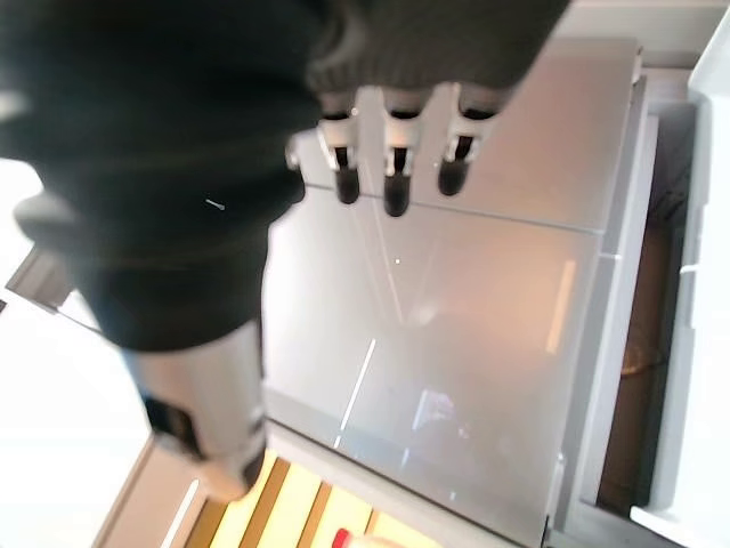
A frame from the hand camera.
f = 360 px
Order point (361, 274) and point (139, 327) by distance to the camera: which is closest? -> point (139, 327)
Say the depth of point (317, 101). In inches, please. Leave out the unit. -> 2.4
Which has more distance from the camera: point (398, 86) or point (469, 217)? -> point (469, 217)
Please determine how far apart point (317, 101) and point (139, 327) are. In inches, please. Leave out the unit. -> 2.0
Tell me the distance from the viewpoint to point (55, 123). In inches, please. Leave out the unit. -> 1.8
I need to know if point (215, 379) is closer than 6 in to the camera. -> Yes
